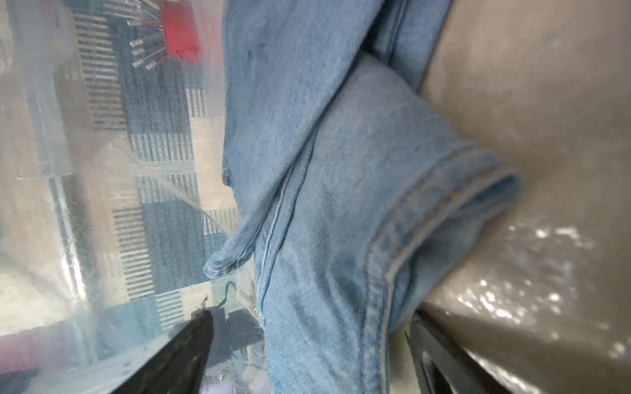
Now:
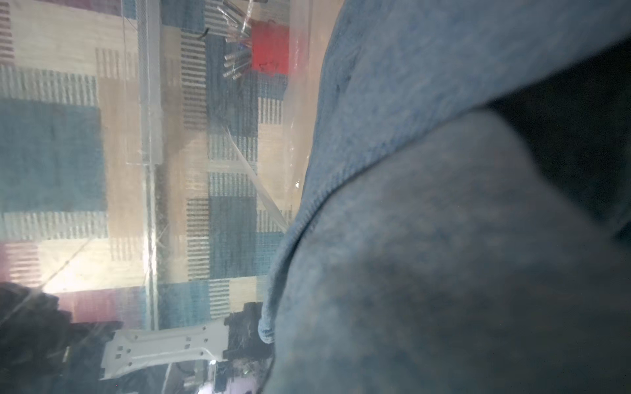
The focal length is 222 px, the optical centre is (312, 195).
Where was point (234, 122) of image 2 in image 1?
[160, 118]
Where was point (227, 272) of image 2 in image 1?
[175, 282]
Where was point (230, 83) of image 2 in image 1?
[148, 75]
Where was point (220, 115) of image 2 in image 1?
[141, 111]
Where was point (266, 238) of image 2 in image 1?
[216, 240]
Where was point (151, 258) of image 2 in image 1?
[75, 284]
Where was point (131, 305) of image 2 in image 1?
[56, 343]
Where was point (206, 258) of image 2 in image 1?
[148, 272]
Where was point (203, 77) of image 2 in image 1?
[111, 68]
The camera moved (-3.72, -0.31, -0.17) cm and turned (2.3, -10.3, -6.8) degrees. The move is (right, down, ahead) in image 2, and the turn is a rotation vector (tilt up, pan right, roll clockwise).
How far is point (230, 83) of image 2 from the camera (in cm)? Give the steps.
Same point in image 1: (148, 75)
Lens distortion: small, but non-square pixels can throw off triangulation
Depth ≈ 64.7 cm
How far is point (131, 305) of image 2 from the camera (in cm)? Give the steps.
Same point in image 1: (56, 343)
Lens distortion: small, but non-square pixels can throw off triangulation
Depth ≈ 66.0 cm
